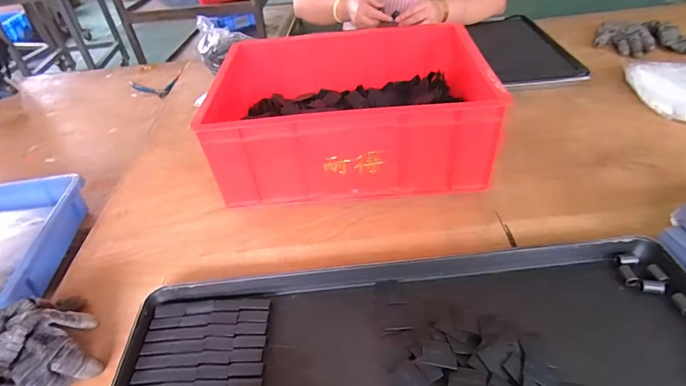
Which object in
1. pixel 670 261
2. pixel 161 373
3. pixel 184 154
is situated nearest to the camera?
pixel 161 373

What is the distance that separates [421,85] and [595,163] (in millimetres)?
298

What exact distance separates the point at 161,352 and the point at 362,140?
0.333 m

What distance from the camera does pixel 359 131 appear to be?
1.689 ft

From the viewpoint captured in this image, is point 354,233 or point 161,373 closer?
point 161,373

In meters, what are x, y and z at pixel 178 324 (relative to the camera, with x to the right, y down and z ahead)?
(-0.181, 0.144, 0.444)

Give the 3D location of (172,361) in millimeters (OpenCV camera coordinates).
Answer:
(-173, 170, 409)

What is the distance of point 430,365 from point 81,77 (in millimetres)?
1183

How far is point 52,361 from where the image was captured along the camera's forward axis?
392 millimetres

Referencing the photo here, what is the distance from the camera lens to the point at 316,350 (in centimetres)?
41.1

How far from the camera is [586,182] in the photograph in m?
0.583

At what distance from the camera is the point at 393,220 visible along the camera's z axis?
55.0 centimetres

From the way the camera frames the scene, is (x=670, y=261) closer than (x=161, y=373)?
No

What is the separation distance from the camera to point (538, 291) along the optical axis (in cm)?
45.0

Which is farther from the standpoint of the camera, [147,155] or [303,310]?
[147,155]

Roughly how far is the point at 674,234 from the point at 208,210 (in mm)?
593

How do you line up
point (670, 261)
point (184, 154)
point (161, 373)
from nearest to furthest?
point (161, 373) < point (670, 261) < point (184, 154)

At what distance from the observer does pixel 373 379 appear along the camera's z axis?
38.8cm

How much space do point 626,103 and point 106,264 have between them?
87.7 cm

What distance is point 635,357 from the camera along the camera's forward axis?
38.7cm

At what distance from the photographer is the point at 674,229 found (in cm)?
45.0

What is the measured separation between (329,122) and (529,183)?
1.035 ft

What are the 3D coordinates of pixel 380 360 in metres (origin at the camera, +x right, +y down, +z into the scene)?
(0.037, 0.166, 0.401)
